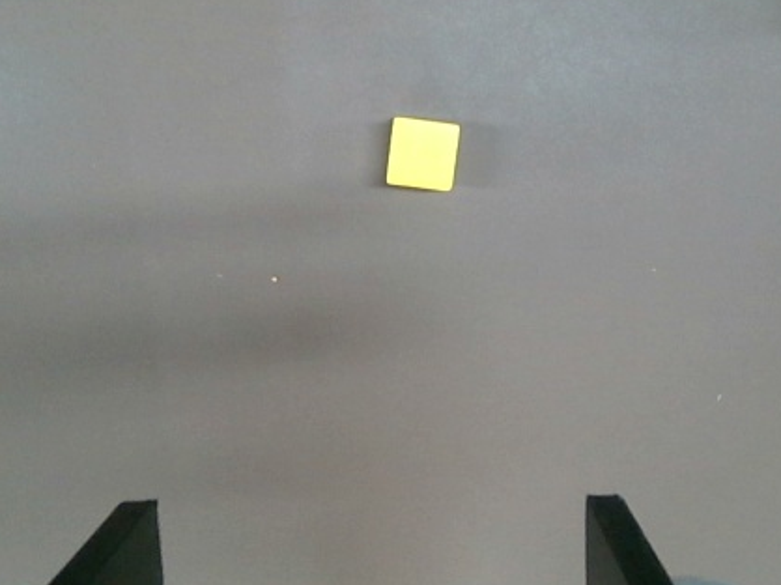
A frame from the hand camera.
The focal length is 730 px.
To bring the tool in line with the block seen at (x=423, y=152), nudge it right.
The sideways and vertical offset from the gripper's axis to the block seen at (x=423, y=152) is 16 mm right and 86 mm up.
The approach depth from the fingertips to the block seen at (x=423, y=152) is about 389 mm.
